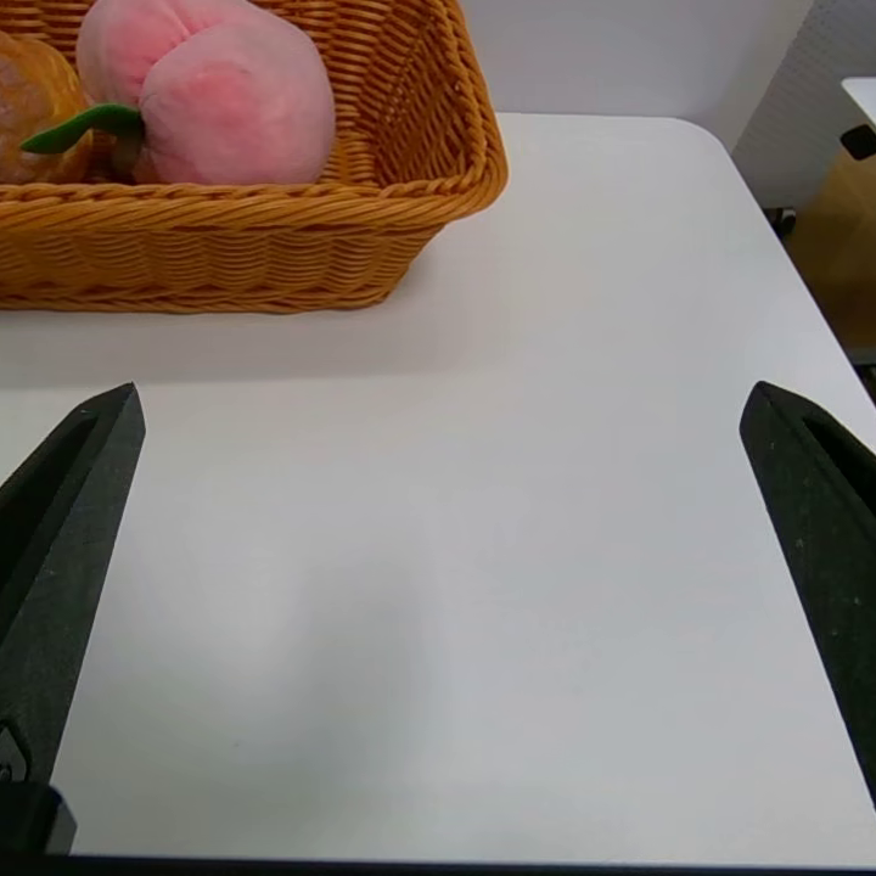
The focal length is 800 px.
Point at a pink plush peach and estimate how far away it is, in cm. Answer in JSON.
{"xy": [205, 62], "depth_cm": 31.5}
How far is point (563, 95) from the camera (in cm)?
49.1
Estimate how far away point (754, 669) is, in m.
0.291
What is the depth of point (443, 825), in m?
0.249
